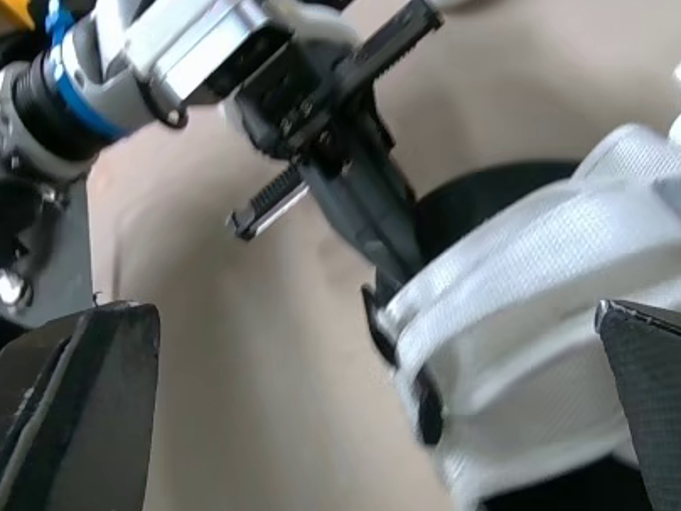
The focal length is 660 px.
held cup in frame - False
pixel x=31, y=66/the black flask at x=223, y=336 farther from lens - No black flask in view
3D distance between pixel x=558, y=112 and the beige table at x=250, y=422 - 18.1 cm
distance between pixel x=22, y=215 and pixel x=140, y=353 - 31.3 cm
